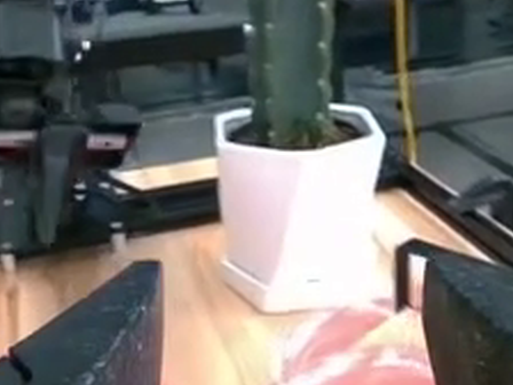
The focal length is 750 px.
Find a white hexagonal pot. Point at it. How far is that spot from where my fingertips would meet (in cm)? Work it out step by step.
Where the fingertips would meet: pixel (304, 288), depth: about 10.9 cm
White hexagonal pot: pixel (294, 193), depth: about 56.9 cm
Ahead = object depth - fingertip depth = 56.9 - 10.9 = 46.0 cm
Right of the fingertips: about 3.7 cm
Down from the fingertips: about 0.6 cm
Distance = sqrt(ahead^2 + right^2 + down^2) = sqrt(46.0^2 + 3.7^2 + 0.6^2) = 46.2 cm
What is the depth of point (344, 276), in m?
0.619
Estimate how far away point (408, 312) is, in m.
0.332
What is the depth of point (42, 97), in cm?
48.8
